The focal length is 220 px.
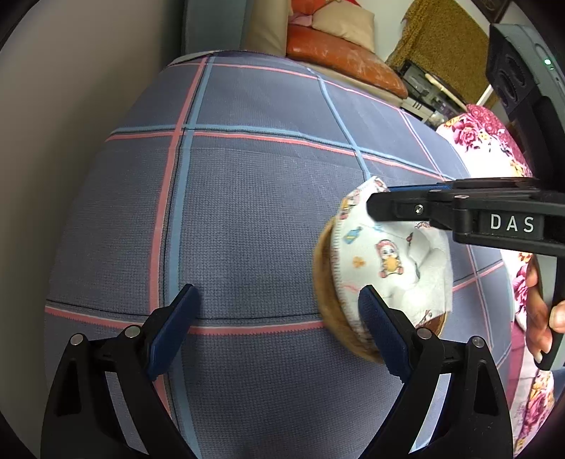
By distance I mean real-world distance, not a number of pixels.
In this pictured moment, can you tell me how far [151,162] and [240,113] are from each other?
0.099m

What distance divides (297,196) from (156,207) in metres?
0.102

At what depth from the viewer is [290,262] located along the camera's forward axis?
0.139m

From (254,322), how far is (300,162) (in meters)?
0.130

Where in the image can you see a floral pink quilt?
(490, 148)

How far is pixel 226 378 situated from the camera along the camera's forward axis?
98mm

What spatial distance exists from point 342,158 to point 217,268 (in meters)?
0.153

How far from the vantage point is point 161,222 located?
0.415ft

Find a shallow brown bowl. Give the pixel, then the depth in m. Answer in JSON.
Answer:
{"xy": [328, 304], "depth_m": 0.125}

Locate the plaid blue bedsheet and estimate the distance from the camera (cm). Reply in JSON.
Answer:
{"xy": [248, 198], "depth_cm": 15.2}

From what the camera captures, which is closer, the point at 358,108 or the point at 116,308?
the point at 116,308

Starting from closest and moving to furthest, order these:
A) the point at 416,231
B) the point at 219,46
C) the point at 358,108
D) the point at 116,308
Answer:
1. the point at 116,308
2. the point at 416,231
3. the point at 358,108
4. the point at 219,46

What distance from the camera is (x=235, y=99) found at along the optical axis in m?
0.200

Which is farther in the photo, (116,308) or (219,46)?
(219,46)

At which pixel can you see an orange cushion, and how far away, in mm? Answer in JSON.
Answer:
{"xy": [340, 52], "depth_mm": 694}

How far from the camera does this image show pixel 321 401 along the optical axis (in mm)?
103

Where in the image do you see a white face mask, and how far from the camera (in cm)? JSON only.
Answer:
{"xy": [387, 255], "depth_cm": 12.5}

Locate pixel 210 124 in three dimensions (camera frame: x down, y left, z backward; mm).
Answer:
(-95, 64, -174)

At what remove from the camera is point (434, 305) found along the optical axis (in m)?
0.110

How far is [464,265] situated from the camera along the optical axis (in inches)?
7.72

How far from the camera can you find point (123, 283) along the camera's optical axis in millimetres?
103

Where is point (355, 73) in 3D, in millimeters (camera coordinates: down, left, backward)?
(-654, -312, -712)
